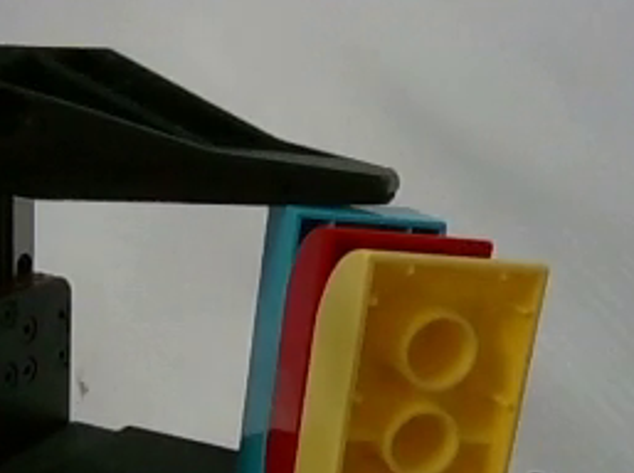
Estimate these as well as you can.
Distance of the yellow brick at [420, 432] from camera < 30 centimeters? Yep
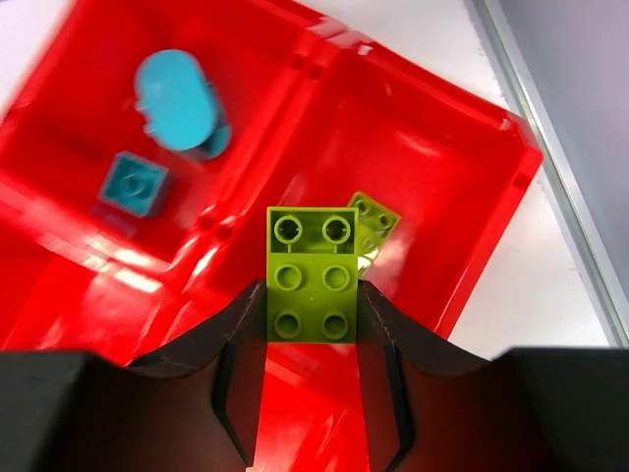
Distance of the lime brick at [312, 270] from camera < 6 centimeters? Nope
